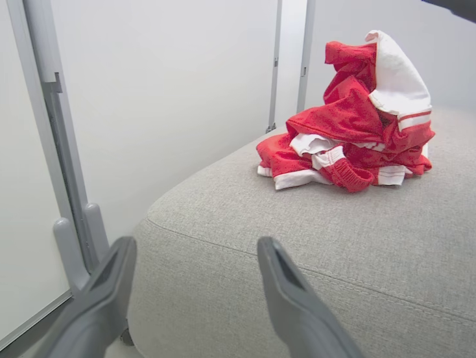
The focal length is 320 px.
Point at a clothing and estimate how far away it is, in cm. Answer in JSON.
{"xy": [348, 140], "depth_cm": 37.2}
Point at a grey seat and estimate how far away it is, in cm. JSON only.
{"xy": [440, 272], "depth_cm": 26.7}
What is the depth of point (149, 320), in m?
0.426
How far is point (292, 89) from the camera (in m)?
1.379
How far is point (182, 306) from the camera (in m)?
0.375
